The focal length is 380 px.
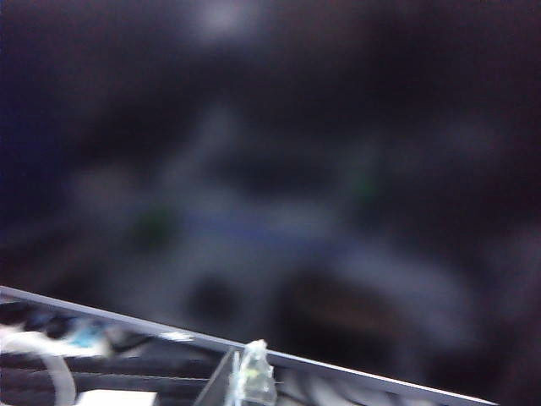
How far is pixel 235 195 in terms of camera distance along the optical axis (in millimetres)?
331

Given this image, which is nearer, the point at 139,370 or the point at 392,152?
the point at 392,152

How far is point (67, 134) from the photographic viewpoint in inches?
13.79

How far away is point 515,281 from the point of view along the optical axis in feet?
0.994

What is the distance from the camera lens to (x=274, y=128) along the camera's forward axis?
302 mm

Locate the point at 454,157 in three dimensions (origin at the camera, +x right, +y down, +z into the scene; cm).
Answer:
(13.0, -3.2, 28.0)

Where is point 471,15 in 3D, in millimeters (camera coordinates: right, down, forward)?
(125, -118, 245)

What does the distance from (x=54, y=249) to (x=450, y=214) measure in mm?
384

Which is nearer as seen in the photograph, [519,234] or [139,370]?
[519,234]

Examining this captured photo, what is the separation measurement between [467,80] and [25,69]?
0.358 m

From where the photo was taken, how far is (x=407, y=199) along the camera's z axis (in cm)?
29.9

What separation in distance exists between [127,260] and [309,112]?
23.3cm

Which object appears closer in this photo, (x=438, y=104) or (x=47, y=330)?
(x=438, y=104)

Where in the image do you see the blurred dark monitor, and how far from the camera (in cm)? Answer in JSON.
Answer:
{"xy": [296, 169], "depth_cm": 31.0}

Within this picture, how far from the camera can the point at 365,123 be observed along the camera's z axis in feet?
0.935

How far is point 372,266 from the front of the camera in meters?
0.325

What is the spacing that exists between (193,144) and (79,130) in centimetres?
10.9

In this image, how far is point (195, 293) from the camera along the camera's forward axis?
1.237ft
